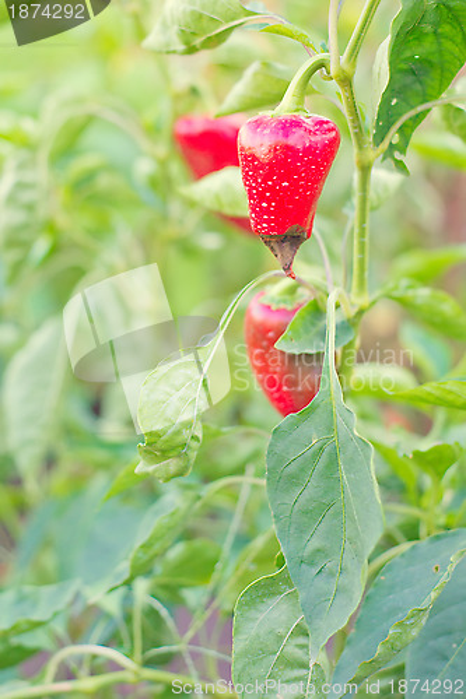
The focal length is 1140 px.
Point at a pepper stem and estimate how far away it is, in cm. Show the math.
Position in the image: (301, 85)
Endpoints: (277, 115), (323, 53)
Size in pixels = √((323 − 277)² + (115 − 53)²) = 77 px
Actual size ≈ 3.5 cm
Depth = focal length × actual size / size in pixels = 1140 × 3.5 / 77 = 51.8 cm
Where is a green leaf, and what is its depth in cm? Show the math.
Position in the image: (323, 502)
Endpoints: (315, 656), (329, 298)
Size in pixels = √((329 − 315)² + (656 − 298)²) = 358 px
Actual size ≈ 16.3 cm
Depth = focal length × actual size / size in pixels = 1140 × 16.3 / 358 = 51.9 cm
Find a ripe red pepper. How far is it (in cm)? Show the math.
Position in the image: (286, 176)
Endpoints: (284, 271), (291, 115)
Size in pixels = √((291 − 284)² + (271 − 115)²) = 156 px
Actual size ≈ 7.1 cm
Depth = focal length × actual size / size in pixels = 1140 × 7.1 / 156 = 51.9 cm
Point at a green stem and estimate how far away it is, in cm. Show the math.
Position in the image: (361, 238)
Endpoints: (360, 305), (363, 167)
Size in pixels = √((363 − 360)² + (305 − 167)²) = 138 px
Actual size ≈ 7.0 cm
Depth = focal length × actual size / size in pixels = 1140 × 7.0 / 138 = 57.8 cm
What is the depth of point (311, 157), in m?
0.51
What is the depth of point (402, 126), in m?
0.56
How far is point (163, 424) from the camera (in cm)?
51.6
